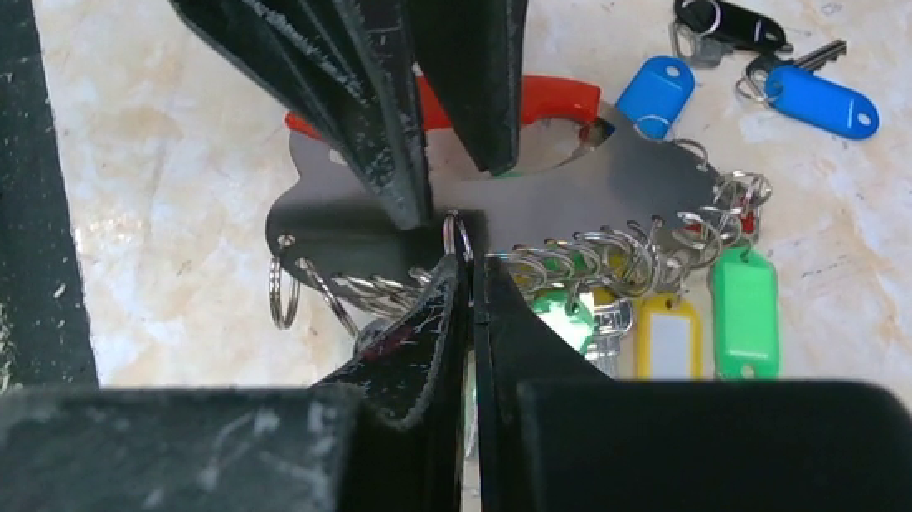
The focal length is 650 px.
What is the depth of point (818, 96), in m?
0.258
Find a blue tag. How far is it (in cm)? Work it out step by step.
Location: (654, 98)
Edges: (634, 78), (681, 110)
Size in pixels = sqrt((681 - 634)^2 + (110 - 78)^2) = 57 px
Actual size: about 2.1 cm
Distance from the camera = focal length * actual size / size in pixels = 650 * 2.1 / 57 = 23.9 cm
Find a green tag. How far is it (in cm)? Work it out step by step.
Location: (743, 277)
Edges: (714, 314), (777, 312)
Size in pixels = sqrt((777 - 714)^2 + (314 - 312)^2) = 63 px
Actual size: about 2.1 cm
Distance from the camera = focal length * actual size / size in pixels = 650 * 2.1 / 63 = 21.7 cm
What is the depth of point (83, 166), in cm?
22.0
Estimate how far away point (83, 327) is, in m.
0.214
